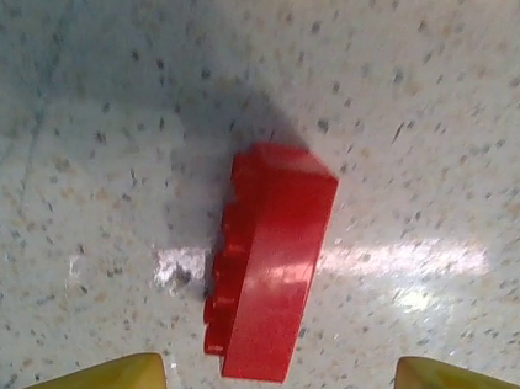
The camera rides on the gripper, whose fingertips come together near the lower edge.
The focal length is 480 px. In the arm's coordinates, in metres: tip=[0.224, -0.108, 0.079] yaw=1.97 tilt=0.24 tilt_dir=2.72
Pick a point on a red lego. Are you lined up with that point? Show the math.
Red lego: at (274, 224)
Spot straight below the gripper: (255, 290)
Gap right in the picture: about 0.005 m
Gap up in the picture: about 0.019 m
Picture right, in the arm's axes = (cos(yaw), sin(yaw)) = (cos(1.97), sin(1.97)) = (-0.389, 0.921)
Picture up, in the arm's axes = (-sin(yaw), cos(yaw)) = (-0.921, -0.389)
Move = gap right * picture right + gap up * picture up = 0.005 * (-0.389, 0.921) + 0.019 * (-0.921, -0.389) = (-0.019, -0.003) m
New position = tip + move = (0.224, -0.108) + (-0.019, -0.003) = (0.205, -0.111) m
Distance to move = sqrt((-0.019)^2 + (-0.003)^2) = 0.019 m
Lined up (within 0.02 m)? 0.019 < 0.02, so yes
